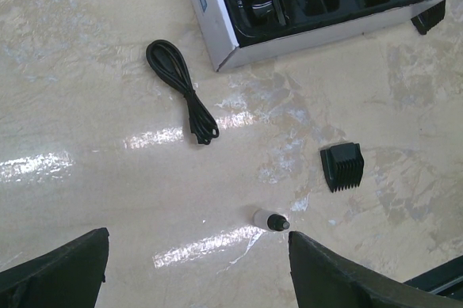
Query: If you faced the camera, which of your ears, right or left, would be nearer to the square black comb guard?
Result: left
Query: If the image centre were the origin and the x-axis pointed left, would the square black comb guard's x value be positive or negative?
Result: negative
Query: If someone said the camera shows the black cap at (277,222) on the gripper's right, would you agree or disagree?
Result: agree
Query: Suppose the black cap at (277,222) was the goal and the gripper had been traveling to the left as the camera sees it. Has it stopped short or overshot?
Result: overshot
